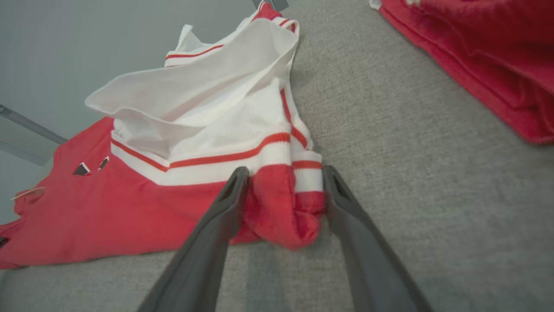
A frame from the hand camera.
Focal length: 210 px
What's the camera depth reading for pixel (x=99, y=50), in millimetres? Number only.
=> 560
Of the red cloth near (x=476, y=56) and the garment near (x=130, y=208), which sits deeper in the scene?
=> garment
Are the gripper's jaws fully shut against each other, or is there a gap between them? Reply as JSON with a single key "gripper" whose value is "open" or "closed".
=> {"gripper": "open"}
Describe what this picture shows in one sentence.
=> Two dark gripper fingers are positioned around the edge of a crumpled red and white striped garment on a grey surface, with more red fabric at the upper right.
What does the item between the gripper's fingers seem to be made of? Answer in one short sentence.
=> It seems to be made of soft fabric.
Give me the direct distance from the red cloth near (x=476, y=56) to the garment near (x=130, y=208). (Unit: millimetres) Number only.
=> 202
